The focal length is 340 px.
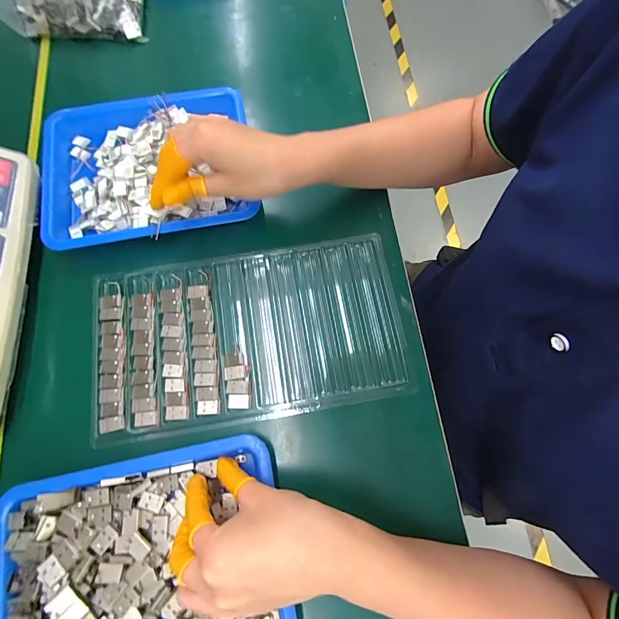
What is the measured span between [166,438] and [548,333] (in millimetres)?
306

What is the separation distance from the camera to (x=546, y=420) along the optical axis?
0.20 m

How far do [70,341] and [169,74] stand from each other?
0.40 m

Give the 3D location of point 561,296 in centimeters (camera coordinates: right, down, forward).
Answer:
(14.1, -0.8, 18.9)

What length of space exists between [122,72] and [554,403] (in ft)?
2.09

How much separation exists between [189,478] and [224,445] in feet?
0.13

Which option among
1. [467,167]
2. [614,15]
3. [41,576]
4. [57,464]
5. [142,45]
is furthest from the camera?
[142,45]

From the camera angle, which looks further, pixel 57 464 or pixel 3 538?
pixel 57 464

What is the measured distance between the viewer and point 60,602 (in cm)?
24.2

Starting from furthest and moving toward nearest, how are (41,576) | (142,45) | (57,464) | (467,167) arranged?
1. (142,45)
2. (467,167)
3. (57,464)
4. (41,576)

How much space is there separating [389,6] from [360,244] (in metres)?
1.74

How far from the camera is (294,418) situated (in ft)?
1.01

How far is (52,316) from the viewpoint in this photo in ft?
1.08

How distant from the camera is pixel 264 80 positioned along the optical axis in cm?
43.4

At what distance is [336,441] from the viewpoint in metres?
0.31

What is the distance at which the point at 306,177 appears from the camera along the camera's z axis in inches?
11.31

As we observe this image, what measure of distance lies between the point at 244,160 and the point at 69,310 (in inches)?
9.20

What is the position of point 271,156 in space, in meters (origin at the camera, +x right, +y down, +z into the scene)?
(-0.031, -0.124, 0.274)

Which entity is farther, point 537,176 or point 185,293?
point 185,293

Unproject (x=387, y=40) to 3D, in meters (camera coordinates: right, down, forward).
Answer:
(0.343, -1.188, 1.492)

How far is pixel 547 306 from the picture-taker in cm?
19.7

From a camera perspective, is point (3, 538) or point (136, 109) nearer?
point (3, 538)

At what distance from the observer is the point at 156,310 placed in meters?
0.33
